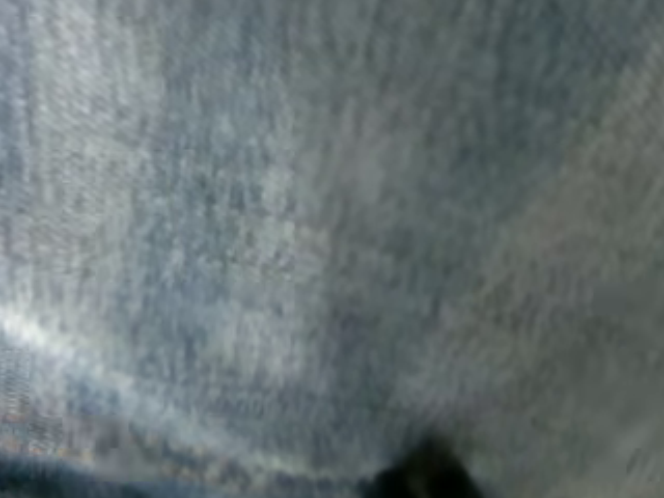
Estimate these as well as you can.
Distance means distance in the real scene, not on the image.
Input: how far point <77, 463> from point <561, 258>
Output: 0.075 m
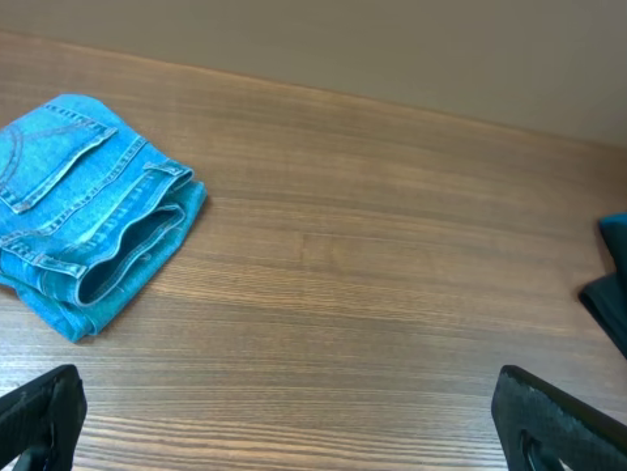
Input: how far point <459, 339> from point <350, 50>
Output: 0.424 m
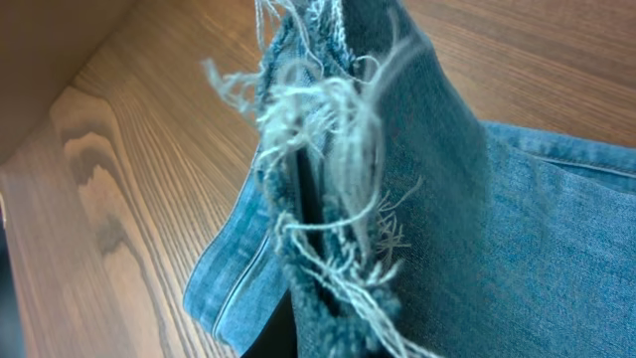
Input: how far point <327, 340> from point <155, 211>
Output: 0.322 m
